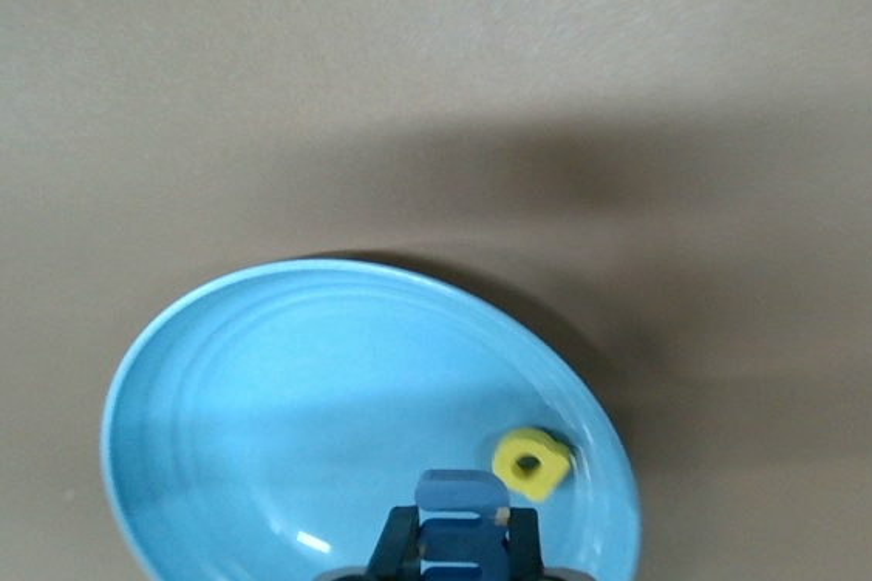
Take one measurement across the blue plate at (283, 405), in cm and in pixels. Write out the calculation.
Physical size ≈ 18.2 cm
Edges: (102, 438), (612, 428)
Apparent size = √((612 - 102)² + (438 - 428)²) = 510 px
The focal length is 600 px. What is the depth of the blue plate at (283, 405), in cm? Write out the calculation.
Distance = focal length · physical size / apparent size = 600 · 18.2 / 510 = 21.4 cm
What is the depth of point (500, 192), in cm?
19.2
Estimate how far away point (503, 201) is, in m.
0.193
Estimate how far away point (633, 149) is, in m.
0.182
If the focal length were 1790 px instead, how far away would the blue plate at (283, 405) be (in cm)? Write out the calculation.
Distance = focal length · physical size / apparent size = 1790 · 18.2 / 510 = 63.9 cm
